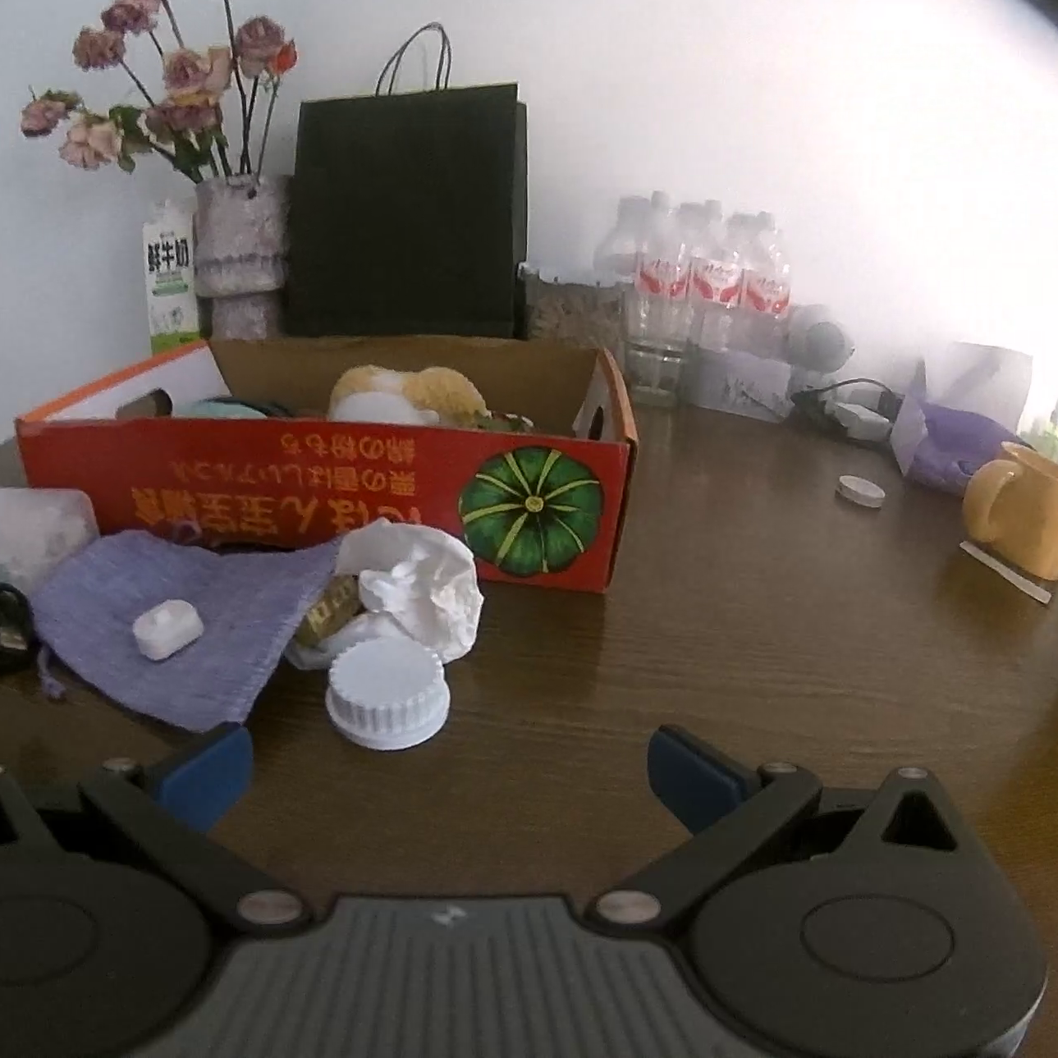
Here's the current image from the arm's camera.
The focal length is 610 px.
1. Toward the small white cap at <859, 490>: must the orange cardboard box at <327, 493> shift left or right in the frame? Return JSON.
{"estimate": "right"}
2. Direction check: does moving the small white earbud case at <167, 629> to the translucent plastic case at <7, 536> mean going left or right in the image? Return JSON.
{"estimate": "left"}
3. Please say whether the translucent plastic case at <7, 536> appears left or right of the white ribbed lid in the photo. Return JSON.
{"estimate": "left"}
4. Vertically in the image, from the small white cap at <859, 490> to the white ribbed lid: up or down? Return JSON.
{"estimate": "down"}
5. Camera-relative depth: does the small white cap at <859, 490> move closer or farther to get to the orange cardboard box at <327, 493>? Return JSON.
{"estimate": "closer"}
